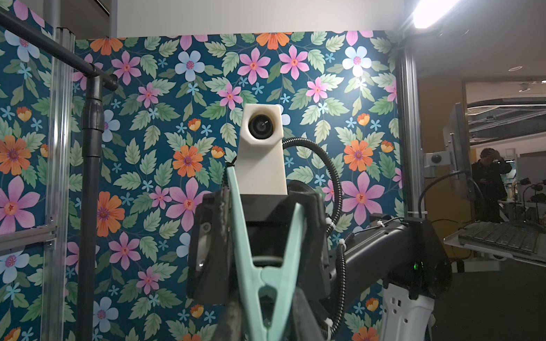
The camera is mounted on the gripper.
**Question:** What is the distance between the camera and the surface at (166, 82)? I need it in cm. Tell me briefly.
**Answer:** About 69.4 cm from the camera.

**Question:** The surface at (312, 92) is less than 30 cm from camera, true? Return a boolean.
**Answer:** false

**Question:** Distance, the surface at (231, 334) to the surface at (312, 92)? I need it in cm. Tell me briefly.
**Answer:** 70.2 cm or so.

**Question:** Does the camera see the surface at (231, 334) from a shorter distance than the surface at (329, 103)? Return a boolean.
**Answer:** true

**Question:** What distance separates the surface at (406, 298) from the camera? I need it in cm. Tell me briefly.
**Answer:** Estimated at 36.7 cm.

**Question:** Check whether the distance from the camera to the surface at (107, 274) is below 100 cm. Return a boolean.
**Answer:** true

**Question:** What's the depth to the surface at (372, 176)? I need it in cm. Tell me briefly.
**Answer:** 70.5 cm, roughly.

